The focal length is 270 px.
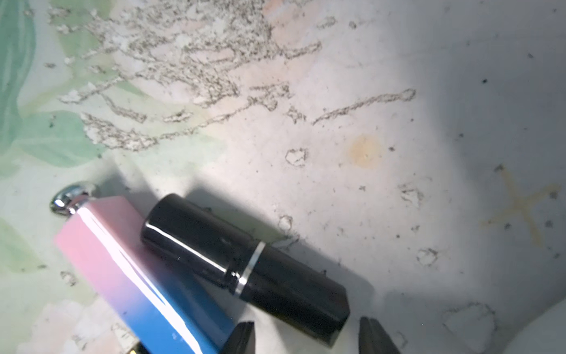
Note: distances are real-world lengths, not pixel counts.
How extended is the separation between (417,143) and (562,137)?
0.055m

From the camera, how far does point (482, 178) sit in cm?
10.1

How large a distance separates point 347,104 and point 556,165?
0.083 metres

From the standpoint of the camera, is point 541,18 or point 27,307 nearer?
point 541,18

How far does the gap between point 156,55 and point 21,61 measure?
0.057 metres

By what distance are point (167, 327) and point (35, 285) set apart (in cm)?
7.0

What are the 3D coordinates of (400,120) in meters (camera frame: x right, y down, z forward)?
(0.046, -0.020, 0.103)

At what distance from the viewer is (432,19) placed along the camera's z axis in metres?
0.100

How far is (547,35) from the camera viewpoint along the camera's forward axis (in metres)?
0.096

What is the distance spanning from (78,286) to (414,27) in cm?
16.8

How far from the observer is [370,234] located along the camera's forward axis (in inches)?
4.19

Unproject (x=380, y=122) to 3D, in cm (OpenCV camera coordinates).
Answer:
(3.8, -2.0, 10.4)

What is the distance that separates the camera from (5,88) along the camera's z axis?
119mm

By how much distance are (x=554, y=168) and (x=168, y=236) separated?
0.146m

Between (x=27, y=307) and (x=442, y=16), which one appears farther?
(x=27, y=307)

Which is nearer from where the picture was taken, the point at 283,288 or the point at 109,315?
the point at 283,288

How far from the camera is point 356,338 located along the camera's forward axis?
10.9cm

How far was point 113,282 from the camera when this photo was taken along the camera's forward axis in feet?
0.320

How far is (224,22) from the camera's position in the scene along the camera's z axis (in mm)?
108

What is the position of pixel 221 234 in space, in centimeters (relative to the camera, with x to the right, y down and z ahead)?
(-2.1, 1.9, 9.8)

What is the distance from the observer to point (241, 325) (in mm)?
92
